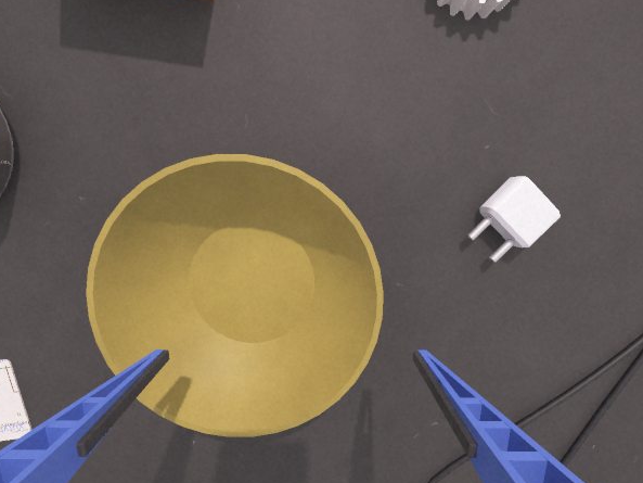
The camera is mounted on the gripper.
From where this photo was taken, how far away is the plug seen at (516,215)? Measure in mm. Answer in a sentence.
The distance between the lens and the plug seen at (516,215) is 146mm.
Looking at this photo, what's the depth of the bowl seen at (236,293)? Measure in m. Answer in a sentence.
From where the picture was taken, the bowl seen at (236,293) is about 0.16m away.
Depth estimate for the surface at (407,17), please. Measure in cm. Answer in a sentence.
From where the picture was taken, the surface at (407,17) is about 14cm away.
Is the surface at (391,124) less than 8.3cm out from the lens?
no
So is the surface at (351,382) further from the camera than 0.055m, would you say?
yes
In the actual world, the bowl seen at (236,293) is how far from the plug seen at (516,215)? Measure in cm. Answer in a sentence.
The Euclidean distance from the bowl seen at (236,293) to the plug seen at (516,215) measures 16cm.
